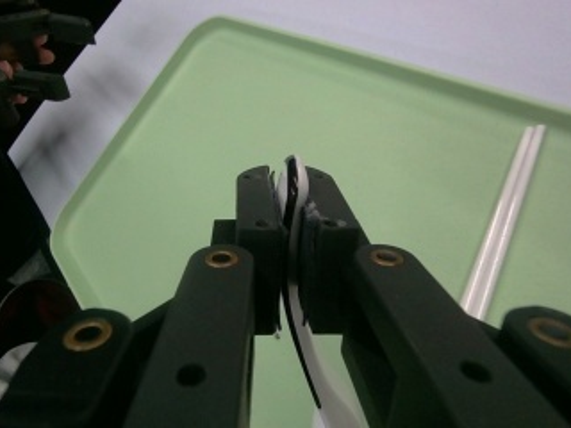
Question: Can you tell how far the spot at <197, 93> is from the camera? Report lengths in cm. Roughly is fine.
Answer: 34 centimetres.

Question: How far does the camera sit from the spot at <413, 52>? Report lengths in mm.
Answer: 251 millimetres.

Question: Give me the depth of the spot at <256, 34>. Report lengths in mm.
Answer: 321 millimetres.

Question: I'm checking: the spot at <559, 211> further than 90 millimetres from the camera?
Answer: Yes.

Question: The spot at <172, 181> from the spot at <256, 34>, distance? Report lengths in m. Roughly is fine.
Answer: 0.14 metres.

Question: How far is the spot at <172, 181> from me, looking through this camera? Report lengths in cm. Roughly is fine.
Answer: 31 centimetres.

